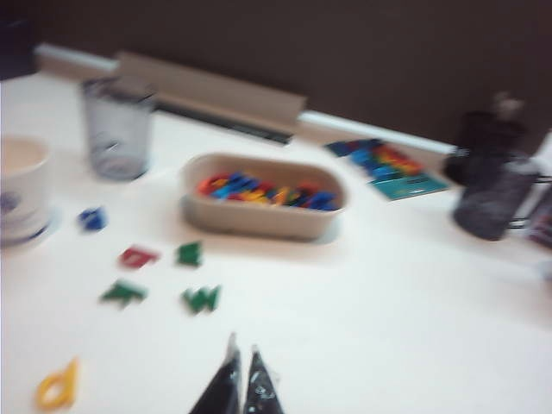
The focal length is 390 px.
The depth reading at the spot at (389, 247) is 457 millimeters.
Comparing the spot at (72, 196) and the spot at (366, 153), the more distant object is the spot at (366, 153).
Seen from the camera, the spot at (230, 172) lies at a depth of 486 millimeters.
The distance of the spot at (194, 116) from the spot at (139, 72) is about 156 millimeters.
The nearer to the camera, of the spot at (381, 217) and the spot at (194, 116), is the spot at (381, 217).
